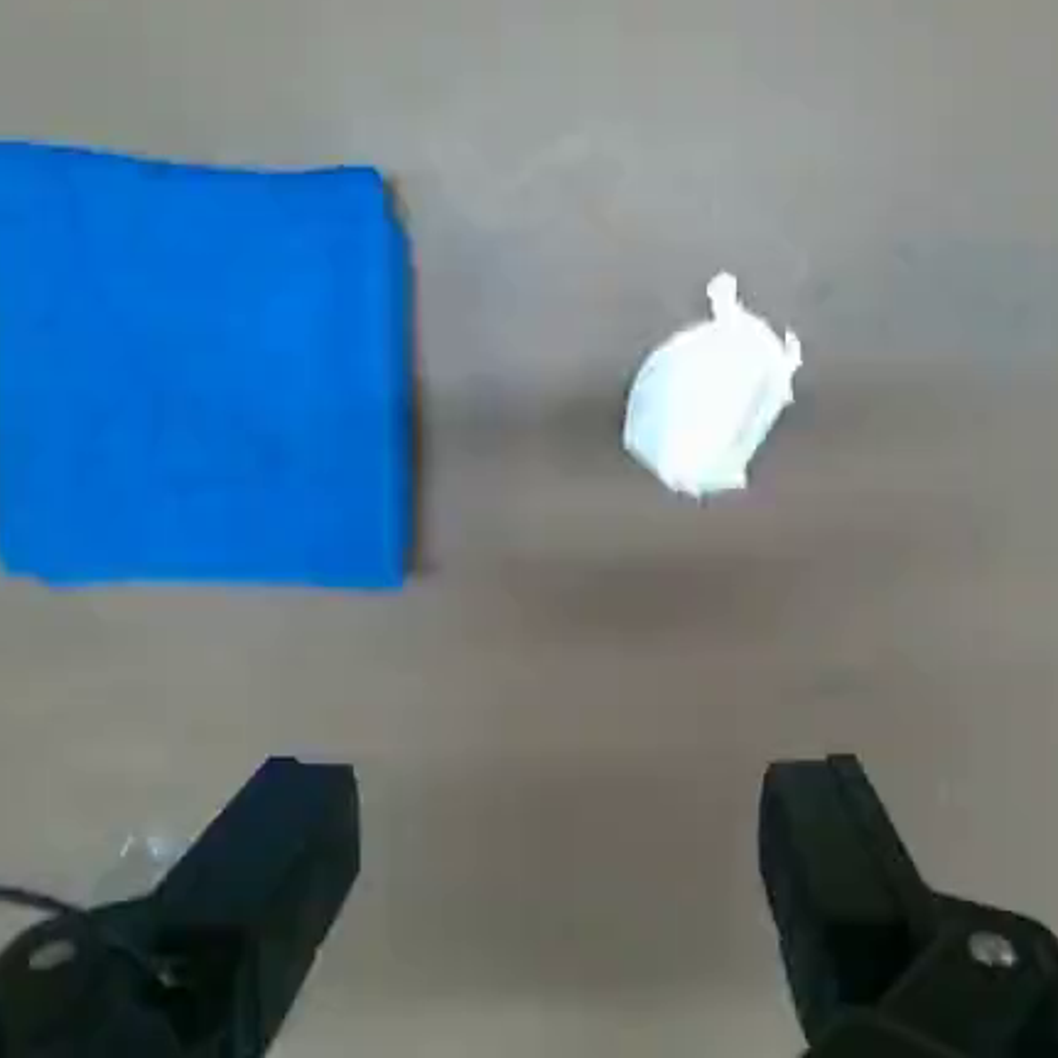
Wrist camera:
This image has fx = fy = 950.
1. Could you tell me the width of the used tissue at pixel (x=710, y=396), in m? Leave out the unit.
0.080
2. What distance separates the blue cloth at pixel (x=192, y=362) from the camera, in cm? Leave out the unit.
39.9
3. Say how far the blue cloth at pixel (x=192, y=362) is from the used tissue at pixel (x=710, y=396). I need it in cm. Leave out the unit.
21.9
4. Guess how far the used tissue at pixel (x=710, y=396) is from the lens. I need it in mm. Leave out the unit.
405
